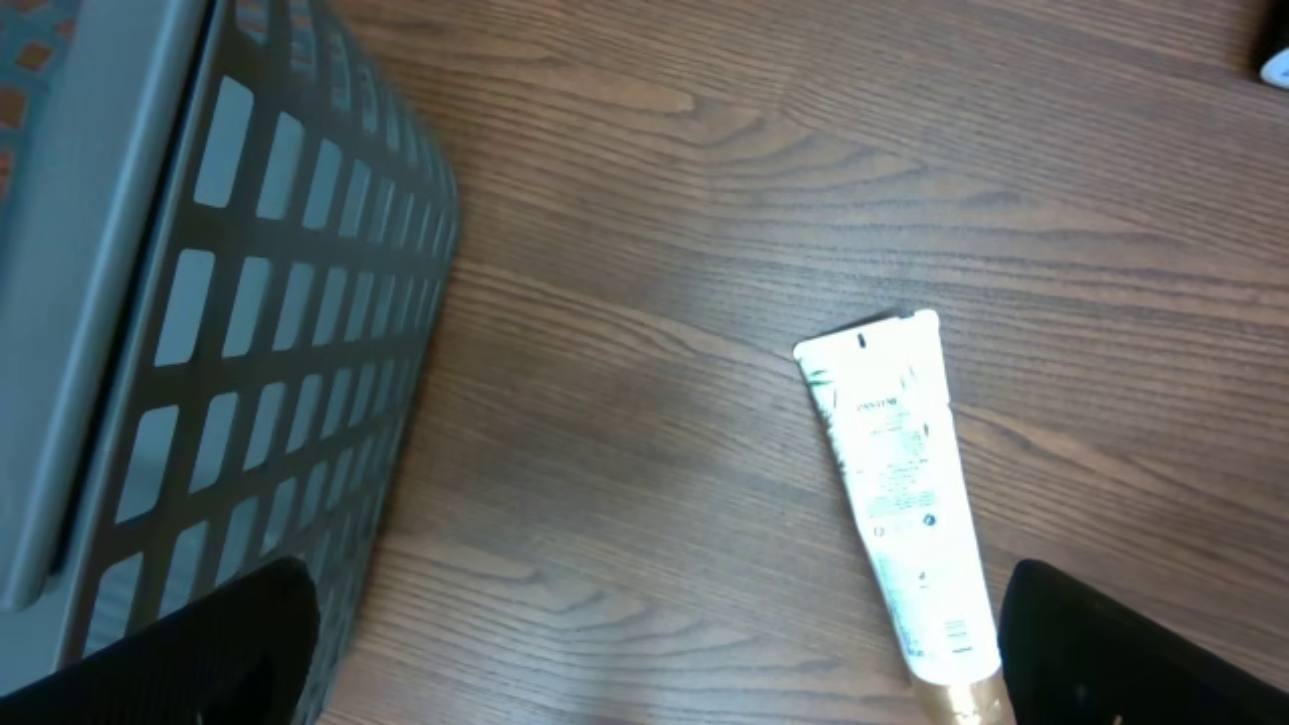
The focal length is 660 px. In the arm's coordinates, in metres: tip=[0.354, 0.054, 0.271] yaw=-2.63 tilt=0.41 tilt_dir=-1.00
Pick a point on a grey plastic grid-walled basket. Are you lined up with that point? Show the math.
Grey plastic grid-walled basket: at (274, 315)
Where the gripper would land: (660, 402)
Error right in the image ≈ -0.105 m
Error up in the image ≈ 0.043 m
Image right, in the arm's axes = (cos(yaw), sin(yaw)) = (cos(-2.63), sin(-2.63)) = (-0.872, -0.490)
Image up, in the arm's axes = (-sin(yaw), cos(yaw)) = (0.490, -0.872)
Move = error right × image right + error up × image up = -0.105 × (-0.872, -0.490) + 0.043 × (0.490, -0.872) = (0.113, 0.014) m
Goal = tip + move = (0.354, 0.054) + (0.113, 0.014) = (0.467, 0.068) m
Distance to move = √(0.113² + 0.014²) = 0.114 m
Lined up (within 0.02 m)? 0.114 ≥ 0.02, so no
